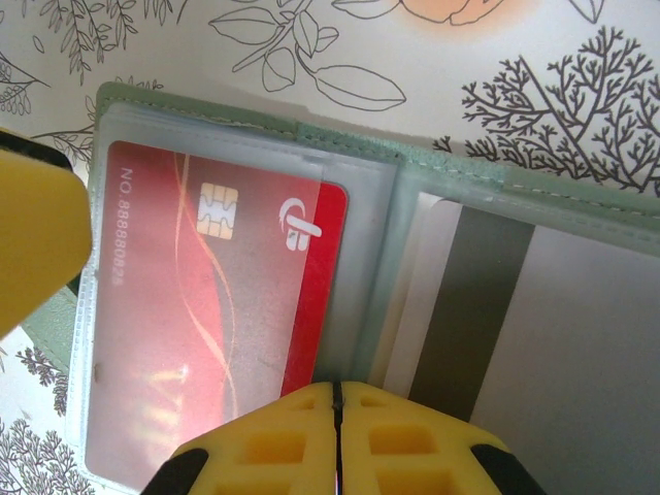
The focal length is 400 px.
Which is more close to camera, the spot at pixel (432,339) or the spot at pixel (101,467)? The spot at pixel (432,339).
what is distance of the spot at pixel (153,471) to the camera
Round it. Say it as you would aloud. Four inches.
Distance between the spot at pixel (101,467) and the spot at pixel (432,339) please
Round it. Say it as you would aloud. Four inches.
please estimate depth for the spot at pixel (538,39)
Round it. Say it as you would aloud. Three inches.
I'm wondering how far the spot at pixel (153,471) is from the spot at pixel (475,284). Round it. Say it as you would aloud. Four inches.
